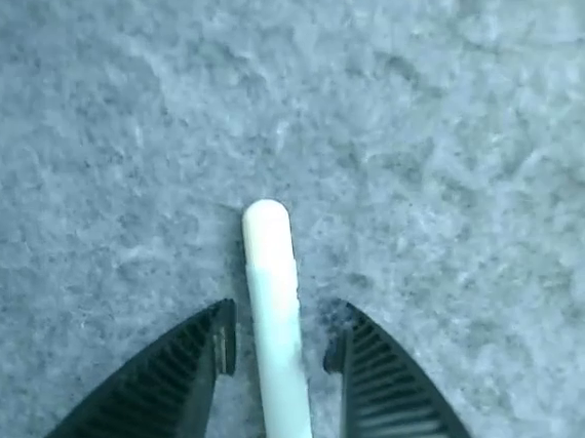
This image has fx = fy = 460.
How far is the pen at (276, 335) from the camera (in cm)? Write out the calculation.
Actual span ≈ 1.1 cm
Opposite edges: (255, 337), (300, 333)
Span in the image = √((300 − 255)² + (337 − 333)²) = 45 px
Distance from the camera = focal length × actual span ÷ span in the image = 460 × 1.1 ÷ 45 = 11.2 cm
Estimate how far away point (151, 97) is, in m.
0.110
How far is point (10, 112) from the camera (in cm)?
11.1
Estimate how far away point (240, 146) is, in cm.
11.2
